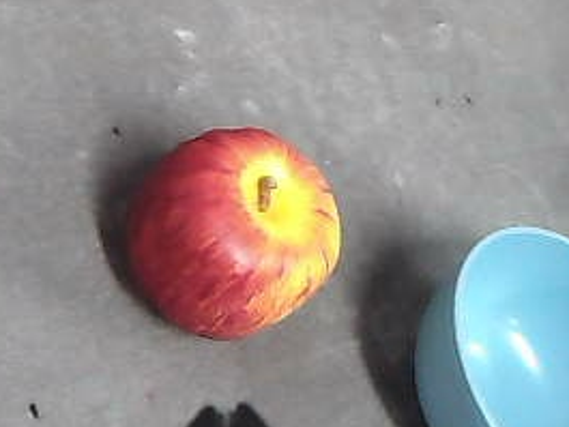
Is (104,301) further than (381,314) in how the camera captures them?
No

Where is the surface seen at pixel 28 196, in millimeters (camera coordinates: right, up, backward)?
(-95, 6, -358)

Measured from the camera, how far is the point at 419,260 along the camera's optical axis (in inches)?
17.91

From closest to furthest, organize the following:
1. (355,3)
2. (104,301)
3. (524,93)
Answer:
1. (104,301)
2. (355,3)
3. (524,93)

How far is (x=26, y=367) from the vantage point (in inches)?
12.86

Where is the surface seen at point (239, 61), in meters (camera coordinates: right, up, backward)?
(-0.021, 0.071, -0.451)

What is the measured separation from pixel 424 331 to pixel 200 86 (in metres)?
0.143

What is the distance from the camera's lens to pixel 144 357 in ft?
1.158

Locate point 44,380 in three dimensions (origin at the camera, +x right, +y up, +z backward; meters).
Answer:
(-0.082, -0.057, -0.328)

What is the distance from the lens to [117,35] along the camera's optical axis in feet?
1.368

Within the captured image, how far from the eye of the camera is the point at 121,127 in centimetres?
39.6

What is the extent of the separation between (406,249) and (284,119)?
83 millimetres

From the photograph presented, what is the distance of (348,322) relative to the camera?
415 mm

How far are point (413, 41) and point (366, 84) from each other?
0.178 ft

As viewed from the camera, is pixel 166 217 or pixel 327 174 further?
pixel 327 174

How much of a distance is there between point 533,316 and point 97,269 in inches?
7.87

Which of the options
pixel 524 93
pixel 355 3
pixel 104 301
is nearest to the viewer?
pixel 104 301

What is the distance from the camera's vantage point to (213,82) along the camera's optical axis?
43.5 cm

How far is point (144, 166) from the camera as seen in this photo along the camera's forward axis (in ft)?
1.290

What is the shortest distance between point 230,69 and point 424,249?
123mm

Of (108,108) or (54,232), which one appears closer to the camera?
(54,232)

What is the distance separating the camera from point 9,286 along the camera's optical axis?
1.104 feet

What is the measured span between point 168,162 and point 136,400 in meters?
0.085
